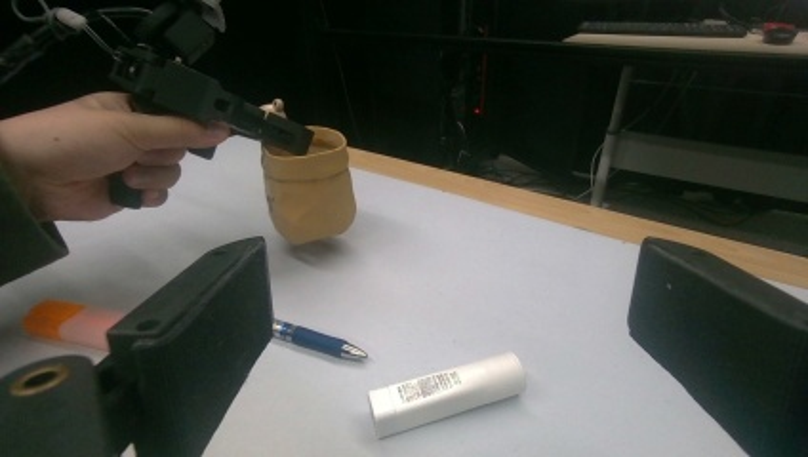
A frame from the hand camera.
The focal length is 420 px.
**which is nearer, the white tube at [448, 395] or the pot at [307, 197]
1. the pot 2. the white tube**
2.

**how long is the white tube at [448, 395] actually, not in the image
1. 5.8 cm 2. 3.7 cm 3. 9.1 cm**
3.

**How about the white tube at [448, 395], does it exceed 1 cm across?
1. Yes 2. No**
1.

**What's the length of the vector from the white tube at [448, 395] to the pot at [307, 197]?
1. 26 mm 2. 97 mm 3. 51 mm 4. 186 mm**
4.

